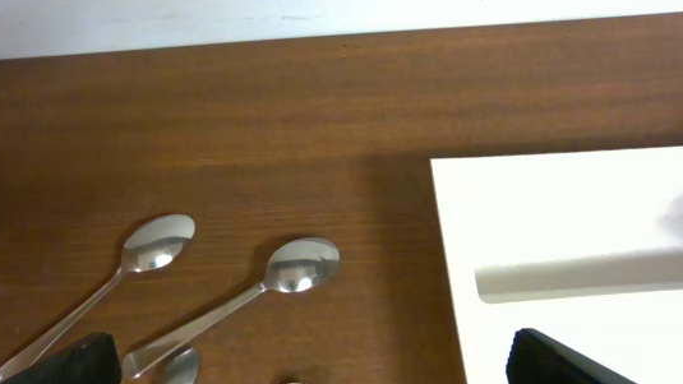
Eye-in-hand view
What is the Euclidean distance between pixel (319, 277) and pixel (456, 259), in m? Return JSON. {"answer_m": 0.105}
In this picture, how far from the camera is pixel (319, 277), in m? Return JSON. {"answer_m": 0.328}
Please compare pixel (55, 337) and pixel (243, 40) and say which is nearer to the camera. Return JSON. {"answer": "pixel (55, 337)"}
What distance is pixel (95, 331) from the camera at, in m? Return JSON. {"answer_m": 0.307}
Pixel (104, 135) further away than pixel (456, 259)? Return JSON. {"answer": true}
How far away does pixel (331, 143) sit from the point where this was shot, in m? Return JSON. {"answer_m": 0.392}
Distance between pixel (331, 143) and pixel (243, 40) please
Give it in m. Return JSON. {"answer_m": 0.159}
